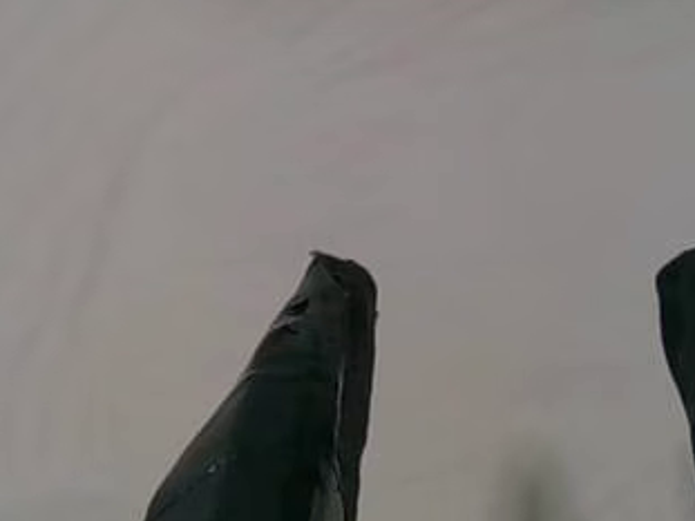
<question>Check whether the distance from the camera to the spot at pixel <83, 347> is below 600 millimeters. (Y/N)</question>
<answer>Y.</answer>
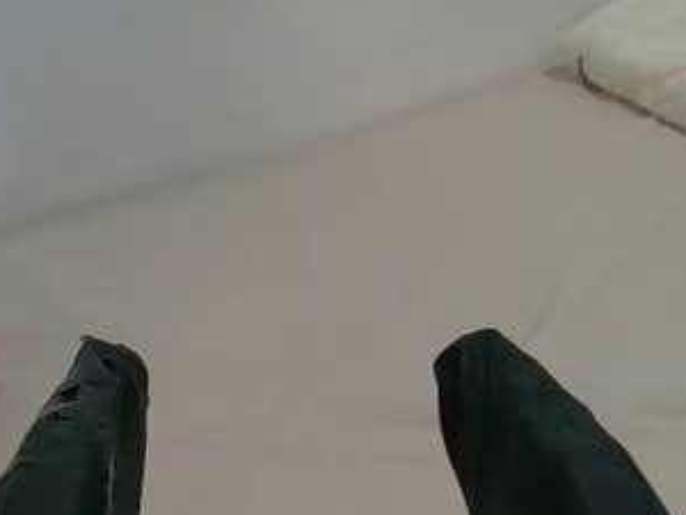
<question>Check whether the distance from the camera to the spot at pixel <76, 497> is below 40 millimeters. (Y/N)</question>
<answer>N.</answer>
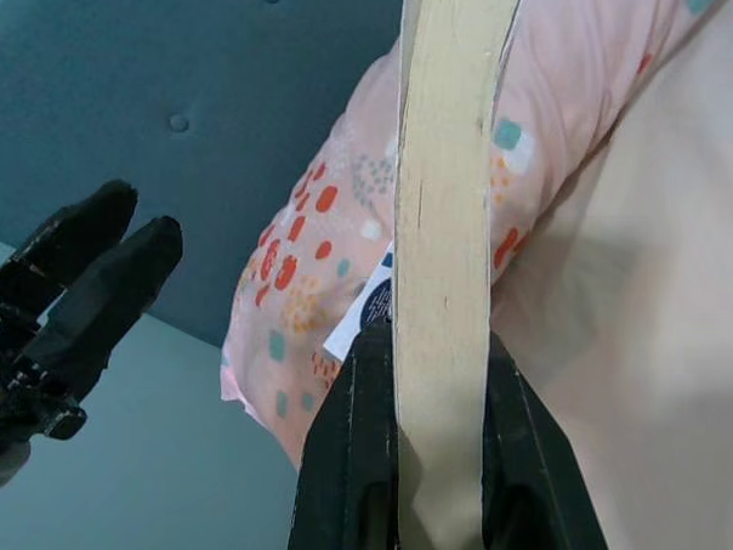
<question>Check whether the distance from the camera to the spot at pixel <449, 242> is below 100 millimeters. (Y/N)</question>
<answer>Y.</answer>
